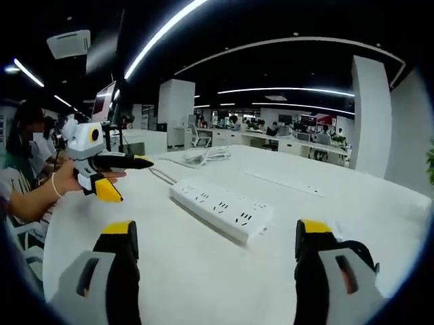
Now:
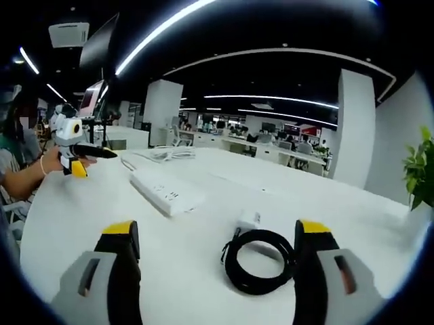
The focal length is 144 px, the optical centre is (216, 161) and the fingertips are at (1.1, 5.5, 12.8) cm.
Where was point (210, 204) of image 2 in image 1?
[277, 217]
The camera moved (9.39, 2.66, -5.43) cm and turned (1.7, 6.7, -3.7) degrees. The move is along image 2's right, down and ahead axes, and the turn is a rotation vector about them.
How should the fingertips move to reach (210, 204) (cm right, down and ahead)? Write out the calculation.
Same point in image 1: (277, 217)
Lens distortion: too large to triangulate
Depth ≈ 31.2 cm
Right of the camera ≈ -1.2 cm
Down from the camera ≈ 9.5 cm
Offset = (right, down, depth) − fingertips = (-1.2, 9.5, 31.2) − (1.1, 5.5, 12.8) = (-2.3, 4.0, 18.4) cm
Between the fingers? no
